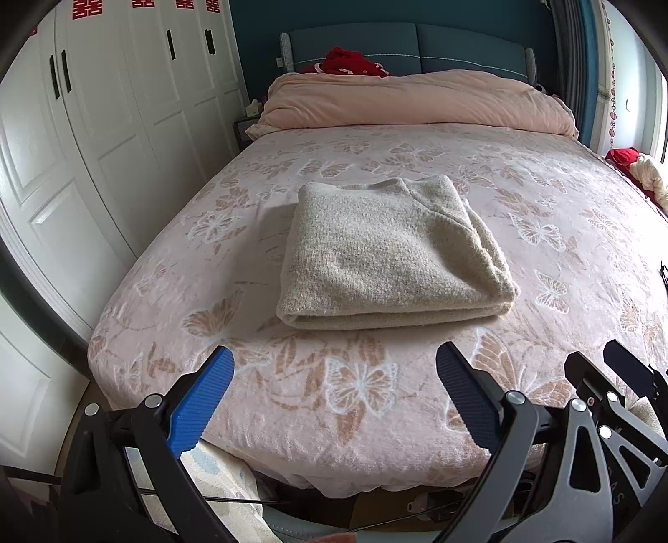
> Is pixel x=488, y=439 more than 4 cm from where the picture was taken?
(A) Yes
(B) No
A
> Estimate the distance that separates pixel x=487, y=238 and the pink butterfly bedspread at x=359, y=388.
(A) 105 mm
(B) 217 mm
B
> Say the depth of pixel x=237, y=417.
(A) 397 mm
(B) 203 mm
B
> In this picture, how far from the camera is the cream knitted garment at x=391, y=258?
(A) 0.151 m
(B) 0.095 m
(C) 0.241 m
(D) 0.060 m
C
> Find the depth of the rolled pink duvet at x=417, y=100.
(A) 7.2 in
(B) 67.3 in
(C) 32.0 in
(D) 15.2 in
C
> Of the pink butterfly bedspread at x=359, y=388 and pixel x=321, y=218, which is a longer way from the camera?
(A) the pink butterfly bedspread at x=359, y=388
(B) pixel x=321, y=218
B
